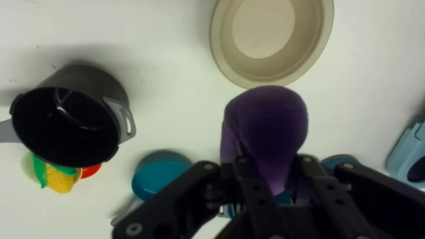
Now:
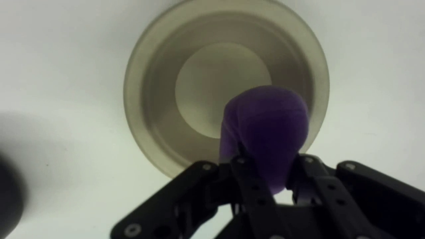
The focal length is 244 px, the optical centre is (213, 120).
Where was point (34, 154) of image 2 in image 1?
[133, 73]
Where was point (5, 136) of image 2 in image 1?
[115, 60]
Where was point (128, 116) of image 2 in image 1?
[212, 44]
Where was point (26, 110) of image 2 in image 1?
[131, 41]
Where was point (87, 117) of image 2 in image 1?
[172, 46]
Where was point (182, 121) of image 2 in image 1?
[235, 50]
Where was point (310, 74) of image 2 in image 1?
[322, 19]
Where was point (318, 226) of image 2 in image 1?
on the gripper
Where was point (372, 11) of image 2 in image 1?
out of view
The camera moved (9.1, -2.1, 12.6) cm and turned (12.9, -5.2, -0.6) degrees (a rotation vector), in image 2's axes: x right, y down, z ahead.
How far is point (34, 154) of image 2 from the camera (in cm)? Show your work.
Match in image 1: (133, 73)
Lens distortion: small
With the camera's turn undone = (133, 73) rotated by (-12.9, 5.2, 0.6) degrees = (158, 128)
Shift in x = 158 - 34 = 124 px
Pixels from centre = 158 - 213 = -55 px
Depth = (focal length * move right - pixels from centre * move ahead) / shift = (244 * 9.1 - (-55) * 12.6) / 124 = (2220.4 - (-693)) / 124 = 2913.4 / 124 = 23.5 cm
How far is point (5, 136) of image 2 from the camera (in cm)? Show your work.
Match in image 1: (115, 60)
Lens distortion: small
With the camera's turn undone = (115, 60) rotated by (-12.9, 5.2, 0.6) degrees = (143, 116)
Shift in x = 143 - 5 = 138 px
Pixels from centre = 143 - 213 = -70 px
Depth = (focal length * move right - pixels from centre * move ahead) / shift = (244 * 9.1 - (-70) * 12.6) / 138 = (2220.4 - (-882)) / 138 = 3102.4 / 138 = 22.5 cm
